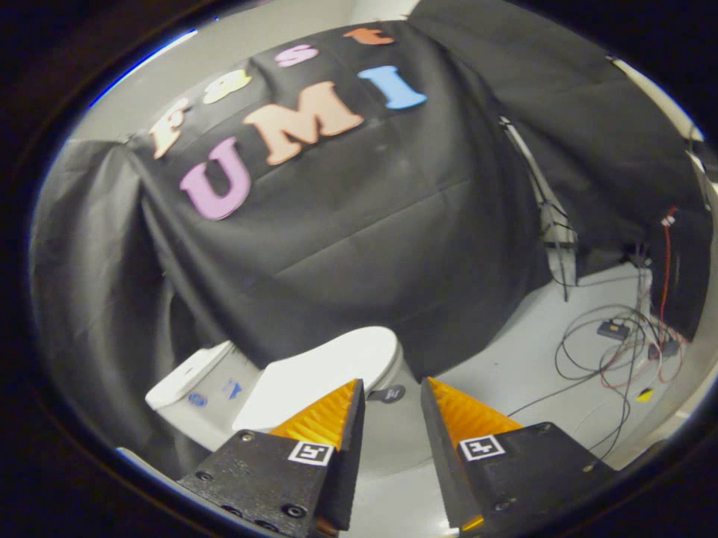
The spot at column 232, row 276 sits 77.2 cm from the camera.
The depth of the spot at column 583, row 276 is 77.1 cm.
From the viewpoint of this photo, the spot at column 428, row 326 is 76.8 cm away.
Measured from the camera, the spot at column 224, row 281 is 77.6 cm away.
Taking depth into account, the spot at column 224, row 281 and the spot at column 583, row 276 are 155.5 cm apart.
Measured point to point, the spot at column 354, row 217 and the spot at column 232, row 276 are 48.5 cm apart.
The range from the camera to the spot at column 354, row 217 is 71.5 cm.
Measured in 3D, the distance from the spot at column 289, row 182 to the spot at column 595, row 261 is 135.7 cm.
